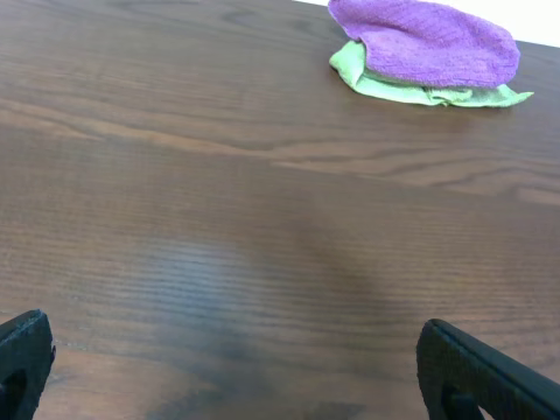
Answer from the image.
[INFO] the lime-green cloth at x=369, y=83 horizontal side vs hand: Right
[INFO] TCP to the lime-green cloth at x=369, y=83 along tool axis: 0.356 metres
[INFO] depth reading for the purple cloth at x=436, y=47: 0.415 metres
